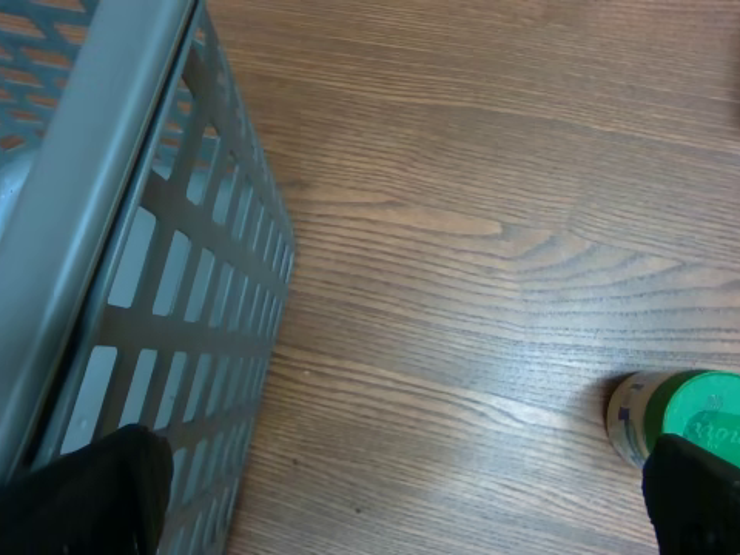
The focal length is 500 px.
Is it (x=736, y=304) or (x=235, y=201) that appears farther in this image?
(x=736, y=304)

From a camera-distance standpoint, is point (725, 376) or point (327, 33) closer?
point (725, 376)

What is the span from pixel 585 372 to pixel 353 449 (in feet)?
0.550

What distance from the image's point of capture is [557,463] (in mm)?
327

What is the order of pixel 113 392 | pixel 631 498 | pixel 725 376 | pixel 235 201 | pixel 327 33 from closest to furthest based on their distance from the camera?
pixel 113 392 < pixel 235 201 < pixel 725 376 < pixel 631 498 < pixel 327 33

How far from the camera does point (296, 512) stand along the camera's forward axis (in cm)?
33.9

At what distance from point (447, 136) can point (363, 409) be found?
21.1 centimetres

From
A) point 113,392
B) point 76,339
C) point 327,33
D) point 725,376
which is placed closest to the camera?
point 76,339

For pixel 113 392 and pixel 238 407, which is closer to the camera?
pixel 113 392

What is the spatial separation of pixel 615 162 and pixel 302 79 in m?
0.250

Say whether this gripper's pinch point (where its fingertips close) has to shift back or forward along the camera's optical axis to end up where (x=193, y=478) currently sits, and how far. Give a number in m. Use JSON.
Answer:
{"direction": "forward", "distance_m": 0.118}

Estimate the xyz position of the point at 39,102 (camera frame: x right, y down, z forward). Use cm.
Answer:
(-19.4, -10.3, 30.5)

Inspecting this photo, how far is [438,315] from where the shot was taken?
0.354 metres

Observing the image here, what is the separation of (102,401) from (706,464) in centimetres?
13.2

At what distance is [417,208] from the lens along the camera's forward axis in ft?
1.216

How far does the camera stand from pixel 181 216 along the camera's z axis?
153mm

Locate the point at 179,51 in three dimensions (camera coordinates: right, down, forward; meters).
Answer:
(-0.037, -0.044, 0.100)

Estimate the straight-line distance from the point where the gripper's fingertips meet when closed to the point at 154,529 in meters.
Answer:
0.050

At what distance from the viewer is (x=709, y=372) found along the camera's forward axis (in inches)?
9.86

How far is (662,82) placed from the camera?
1.216 ft

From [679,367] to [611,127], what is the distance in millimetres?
183

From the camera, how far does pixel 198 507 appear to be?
0.230m

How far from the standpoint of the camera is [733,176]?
0.351 meters

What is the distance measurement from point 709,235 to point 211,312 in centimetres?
34.3

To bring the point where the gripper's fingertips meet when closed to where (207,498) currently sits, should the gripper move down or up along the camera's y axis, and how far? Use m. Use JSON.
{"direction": "down", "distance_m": 0.072}

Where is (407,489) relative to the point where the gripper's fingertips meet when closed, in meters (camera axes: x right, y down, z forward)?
(0.021, 0.108, 0.240)

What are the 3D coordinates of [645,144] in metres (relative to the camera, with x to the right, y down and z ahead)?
(0.207, -0.100, 0.362)
